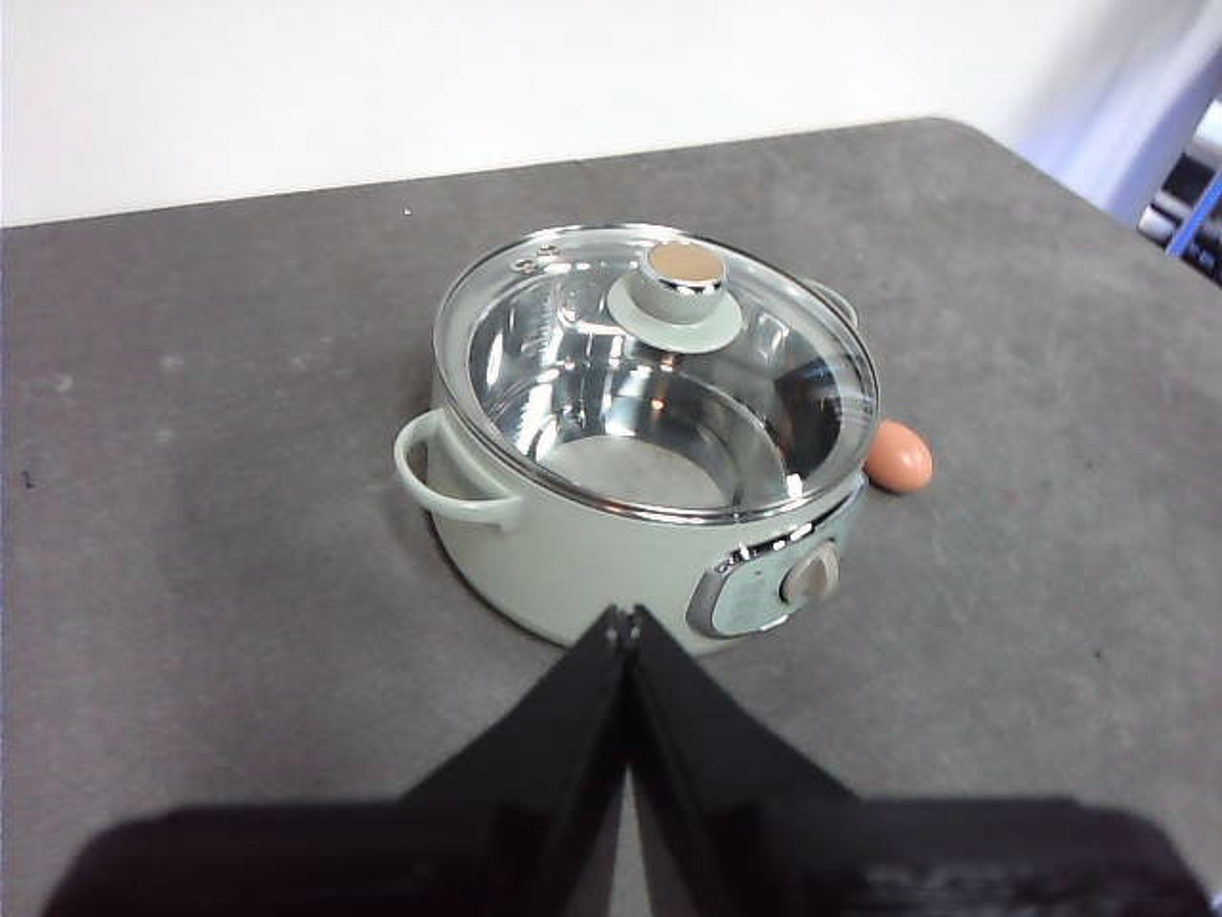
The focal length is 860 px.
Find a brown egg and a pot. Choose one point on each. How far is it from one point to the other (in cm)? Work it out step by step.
Brown egg: at (902, 459), depth ≈ 60.1 cm
Pot: at (646, 430), depth ≈ 59.1 cm
Difference in the image plane ≈ 17.8 cm
Depth difference = 60.1 - 59.1 = 1.0 cm
Total distance = √(difference in the image plane² + depth difference²) = √(17.8² + 1.0²) = 17.8 cm
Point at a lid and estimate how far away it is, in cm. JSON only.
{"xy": [655, 373], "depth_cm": 57.0}
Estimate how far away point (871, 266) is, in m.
0.83
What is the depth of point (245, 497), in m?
0.53
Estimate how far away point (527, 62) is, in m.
0.82
